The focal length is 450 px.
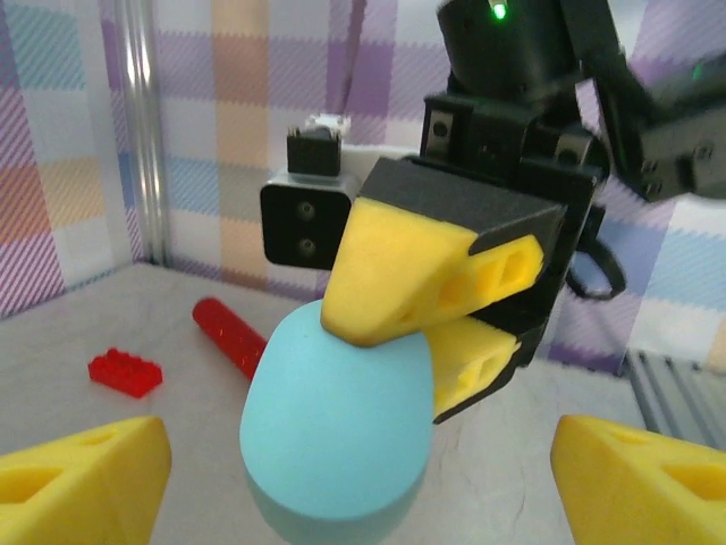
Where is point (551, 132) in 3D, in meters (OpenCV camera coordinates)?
(0.063, -0.046, 0.143)

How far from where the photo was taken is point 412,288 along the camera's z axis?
102mm

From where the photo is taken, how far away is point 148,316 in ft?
1.837

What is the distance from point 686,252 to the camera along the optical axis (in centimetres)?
51.7

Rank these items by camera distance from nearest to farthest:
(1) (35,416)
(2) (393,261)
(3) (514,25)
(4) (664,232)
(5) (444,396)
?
(2) (393,261) < (5) (444,396) < (3) (514,25) < (1) (35,416) < (4) (664,232)

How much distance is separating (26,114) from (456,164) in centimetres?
59.4

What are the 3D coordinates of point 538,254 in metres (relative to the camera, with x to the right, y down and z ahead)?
(0.051, -0.005, 0.125)

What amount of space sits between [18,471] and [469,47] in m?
0.213

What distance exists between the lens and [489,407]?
1.470 ft

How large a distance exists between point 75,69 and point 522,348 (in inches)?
26.58

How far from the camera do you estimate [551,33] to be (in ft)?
0.598

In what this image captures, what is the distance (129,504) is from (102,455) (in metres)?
0.013

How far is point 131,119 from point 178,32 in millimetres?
147

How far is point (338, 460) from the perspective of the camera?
84 millimetres

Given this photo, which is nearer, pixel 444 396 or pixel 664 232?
pixel 444 396

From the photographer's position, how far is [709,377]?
525 millimetres

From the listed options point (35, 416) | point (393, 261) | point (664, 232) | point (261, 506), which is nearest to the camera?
point (261, 506)

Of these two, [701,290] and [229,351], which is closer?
[229,351]

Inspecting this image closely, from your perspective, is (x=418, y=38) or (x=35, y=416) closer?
(x=35, y=416)

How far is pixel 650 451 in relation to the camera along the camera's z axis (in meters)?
0.070

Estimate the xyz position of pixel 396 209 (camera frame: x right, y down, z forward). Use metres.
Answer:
(0.010, -0.016, 0.112)

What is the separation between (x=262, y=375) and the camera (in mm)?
97

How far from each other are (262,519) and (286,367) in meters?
0.271
